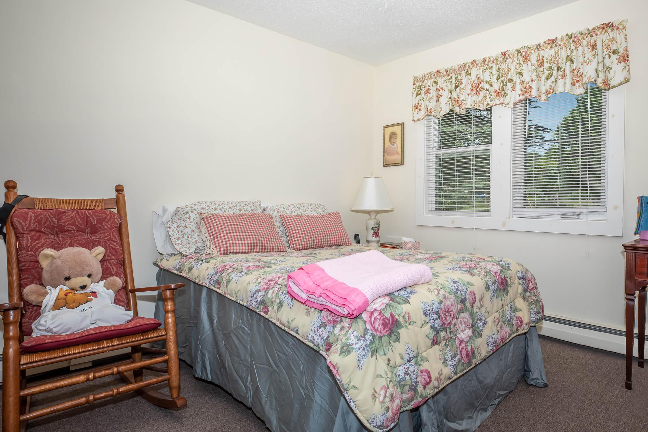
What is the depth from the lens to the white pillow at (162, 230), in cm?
268.4
